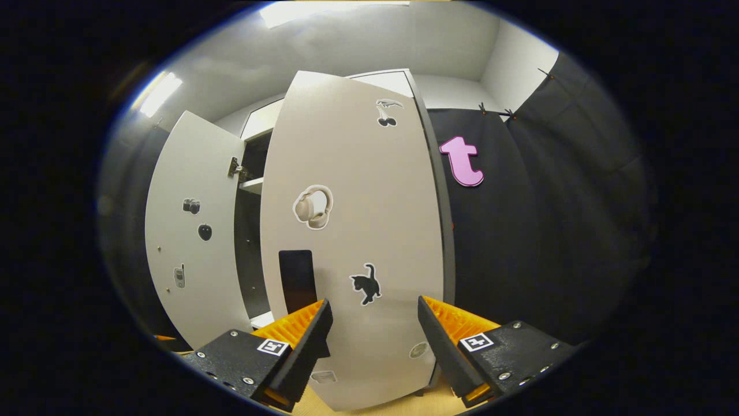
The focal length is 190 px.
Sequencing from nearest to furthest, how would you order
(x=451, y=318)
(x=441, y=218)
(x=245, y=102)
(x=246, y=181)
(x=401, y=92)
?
(x=451, y=318), (x=441, y=218), (x=401, y=92), (x=246, y=181), (x=245, y=102)

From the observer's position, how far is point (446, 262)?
0.259 meters

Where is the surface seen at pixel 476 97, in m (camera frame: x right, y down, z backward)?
(1.071, -1.315, -1.293)

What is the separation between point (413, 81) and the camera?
1.185 ft

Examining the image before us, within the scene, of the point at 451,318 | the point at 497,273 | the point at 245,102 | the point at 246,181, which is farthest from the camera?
the point at 245,102

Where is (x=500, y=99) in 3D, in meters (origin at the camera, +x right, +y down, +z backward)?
(1.304, -1.289, -1.166)

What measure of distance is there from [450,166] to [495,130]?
1.412 feet

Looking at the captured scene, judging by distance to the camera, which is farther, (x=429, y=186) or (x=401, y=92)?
(x=401, y=92)

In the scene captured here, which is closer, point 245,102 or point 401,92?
point 401,92

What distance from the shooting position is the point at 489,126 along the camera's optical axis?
790mm

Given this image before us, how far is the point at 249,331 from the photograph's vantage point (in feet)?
1.116

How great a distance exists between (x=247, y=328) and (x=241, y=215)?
38.4cm

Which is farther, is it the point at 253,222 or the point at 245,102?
the point at 245,102

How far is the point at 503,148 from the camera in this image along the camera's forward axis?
0.735 meters

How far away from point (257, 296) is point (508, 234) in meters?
1.005

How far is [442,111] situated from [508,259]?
0.970m

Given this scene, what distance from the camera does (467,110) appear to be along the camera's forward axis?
33.92 inches

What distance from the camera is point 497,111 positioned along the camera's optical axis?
32.57 inches

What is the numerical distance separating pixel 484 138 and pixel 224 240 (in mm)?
1198

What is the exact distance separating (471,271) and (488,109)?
3.639 feet

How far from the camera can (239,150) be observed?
423 mm

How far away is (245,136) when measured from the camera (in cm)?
44.2

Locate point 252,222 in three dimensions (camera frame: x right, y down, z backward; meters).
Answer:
(-0.365, 0.036, -0.483)
